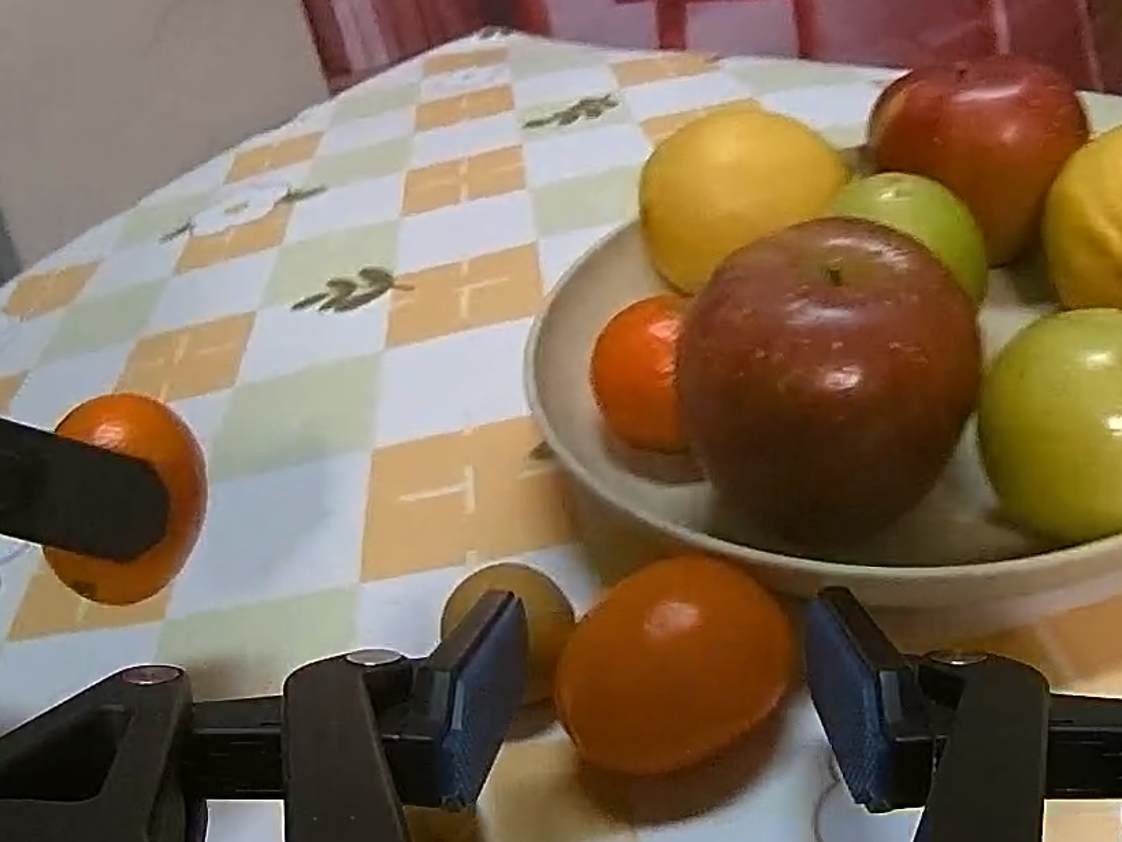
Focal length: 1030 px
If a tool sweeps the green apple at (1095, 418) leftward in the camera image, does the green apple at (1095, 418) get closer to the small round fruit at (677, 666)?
yes
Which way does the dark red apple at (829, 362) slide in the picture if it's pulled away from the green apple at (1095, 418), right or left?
left
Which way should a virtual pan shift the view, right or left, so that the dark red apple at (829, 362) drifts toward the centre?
right
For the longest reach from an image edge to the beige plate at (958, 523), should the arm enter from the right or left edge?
left
